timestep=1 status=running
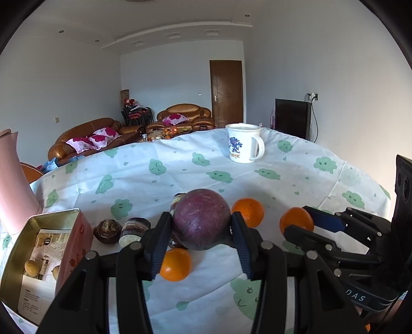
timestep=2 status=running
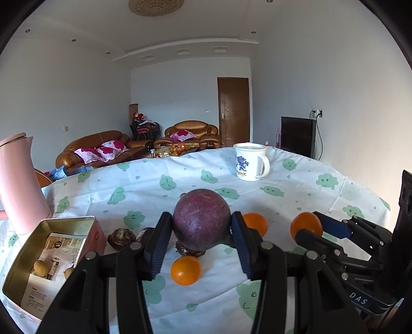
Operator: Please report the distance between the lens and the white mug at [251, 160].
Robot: 41.2 cm
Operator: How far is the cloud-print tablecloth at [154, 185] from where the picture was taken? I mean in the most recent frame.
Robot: 42.4 cm
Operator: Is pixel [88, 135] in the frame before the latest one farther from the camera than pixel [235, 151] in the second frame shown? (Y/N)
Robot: Y
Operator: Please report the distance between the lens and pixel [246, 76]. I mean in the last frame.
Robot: 368.7 cm
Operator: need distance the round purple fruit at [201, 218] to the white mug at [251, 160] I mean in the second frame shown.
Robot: 34.5 cm
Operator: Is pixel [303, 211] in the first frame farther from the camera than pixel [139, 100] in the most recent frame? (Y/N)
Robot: N
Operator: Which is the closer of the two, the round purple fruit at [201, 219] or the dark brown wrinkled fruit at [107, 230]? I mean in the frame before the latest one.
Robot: the round purple fruit
